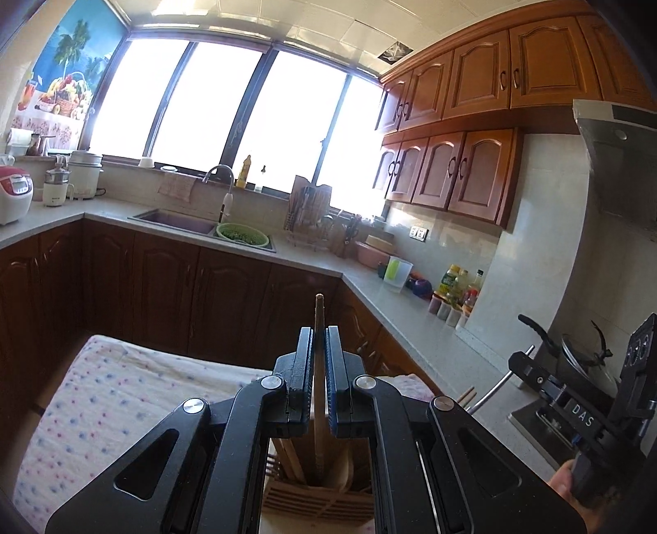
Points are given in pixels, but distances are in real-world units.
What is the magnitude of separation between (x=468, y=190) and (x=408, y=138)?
0.650m

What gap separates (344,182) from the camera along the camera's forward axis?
74.22 inches

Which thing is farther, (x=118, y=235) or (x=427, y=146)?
(x=427, y=146)

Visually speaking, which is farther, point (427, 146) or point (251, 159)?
point (251, 159)

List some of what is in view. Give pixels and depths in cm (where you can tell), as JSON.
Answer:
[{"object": "flowered cloth", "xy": [95, 407]}, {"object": "wooden chopstick", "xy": [319, 394], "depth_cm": 11.1}, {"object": "wok", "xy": [583, 362]}, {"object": "sink", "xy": [177, 218], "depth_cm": 138.4}, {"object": "wooden utensil holder", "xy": [316, 503]}]

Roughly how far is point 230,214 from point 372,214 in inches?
43.37

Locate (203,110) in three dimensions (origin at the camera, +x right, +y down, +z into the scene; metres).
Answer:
(-0.828, -1.174, 1.470)

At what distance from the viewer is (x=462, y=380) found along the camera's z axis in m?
0.547

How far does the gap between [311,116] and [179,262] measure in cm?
141.1

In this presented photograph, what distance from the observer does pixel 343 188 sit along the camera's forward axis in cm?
189.1

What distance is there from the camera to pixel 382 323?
2.807 ft

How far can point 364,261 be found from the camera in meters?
1.646

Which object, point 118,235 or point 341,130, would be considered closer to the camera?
point 118,235

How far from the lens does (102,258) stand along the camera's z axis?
0.951 metres

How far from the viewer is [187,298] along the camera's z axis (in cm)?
114.1

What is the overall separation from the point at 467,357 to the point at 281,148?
5.641 ft

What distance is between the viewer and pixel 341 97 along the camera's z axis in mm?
1655

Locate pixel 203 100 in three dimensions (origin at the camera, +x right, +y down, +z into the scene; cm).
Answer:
(-83.4, -126.1, 143.9)
